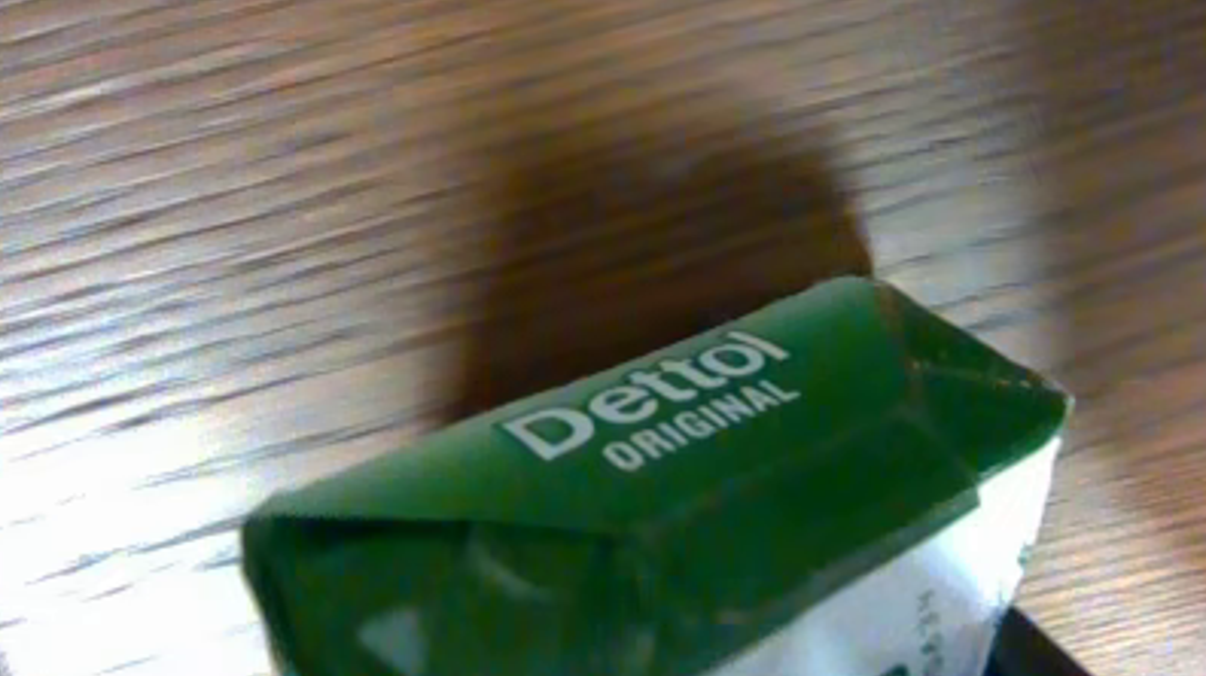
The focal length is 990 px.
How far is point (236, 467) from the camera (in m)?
0.088
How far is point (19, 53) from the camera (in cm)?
6.9
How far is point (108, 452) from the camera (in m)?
0.085
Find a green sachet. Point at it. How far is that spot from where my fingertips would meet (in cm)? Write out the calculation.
Where the fingertips would meet: at (677, 597), depth ≈ 9.5 cm
Green sachet: at (656, 586), depth ≈ 5.5 cm
Forward = object depth - fingertip depth = 5.5 - 9.5 = -4.0 cm
Right of the fingertips ≈ -0.1 cm
Down from the fingertips ≈ -1.5 cm
Distance = √(forward² + right² + down²) = √((-4.0)² + (-0.1)² + (-1.5)²) = 4.3 cm
